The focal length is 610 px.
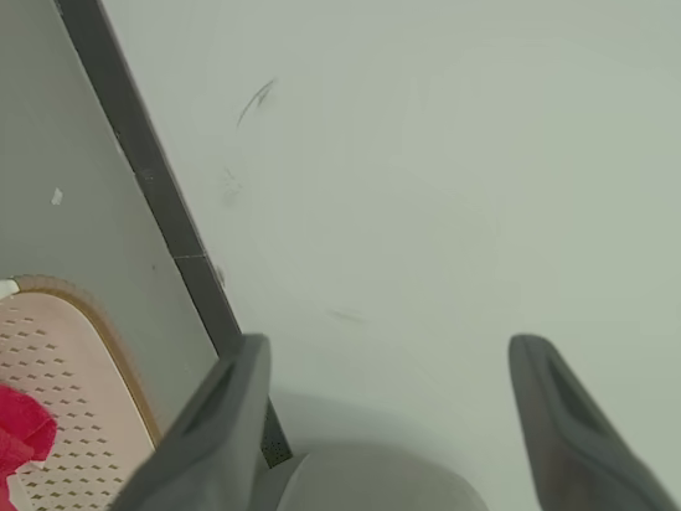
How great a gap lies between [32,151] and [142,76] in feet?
0.419

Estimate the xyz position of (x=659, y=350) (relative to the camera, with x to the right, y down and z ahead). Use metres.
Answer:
(0.326, 0.098, 0.592)

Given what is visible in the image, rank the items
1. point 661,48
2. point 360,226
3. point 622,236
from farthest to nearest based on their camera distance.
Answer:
point 360,226
point 622,236
point 661,48

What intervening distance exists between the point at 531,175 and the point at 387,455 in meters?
0.365

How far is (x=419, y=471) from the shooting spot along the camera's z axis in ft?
2.216

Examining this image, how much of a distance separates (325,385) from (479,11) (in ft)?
1.540

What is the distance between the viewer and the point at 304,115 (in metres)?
0.593

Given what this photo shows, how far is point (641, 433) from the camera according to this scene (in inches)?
25.40

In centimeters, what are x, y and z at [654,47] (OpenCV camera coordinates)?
(25.2, -16.7, 46.7)

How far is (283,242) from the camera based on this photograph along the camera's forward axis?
67.5 centimetres

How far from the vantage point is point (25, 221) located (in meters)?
0.554

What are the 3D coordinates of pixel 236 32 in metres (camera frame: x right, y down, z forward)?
(-0.094, -0.204, 0.573)

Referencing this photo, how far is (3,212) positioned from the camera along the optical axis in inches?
21.05

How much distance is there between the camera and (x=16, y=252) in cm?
54.4

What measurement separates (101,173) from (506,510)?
62.9 centimetres

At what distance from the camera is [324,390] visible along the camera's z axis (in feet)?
2.518

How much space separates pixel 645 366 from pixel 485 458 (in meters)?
0.234

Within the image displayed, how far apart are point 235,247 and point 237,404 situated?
0.609m

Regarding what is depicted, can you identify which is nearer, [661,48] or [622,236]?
[661,48]

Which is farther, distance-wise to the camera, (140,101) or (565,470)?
(140,101)

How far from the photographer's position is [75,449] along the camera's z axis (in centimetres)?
47.5

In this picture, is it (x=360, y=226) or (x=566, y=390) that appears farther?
(x=360, y=226)

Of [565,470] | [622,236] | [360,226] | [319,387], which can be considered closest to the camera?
[565,470]
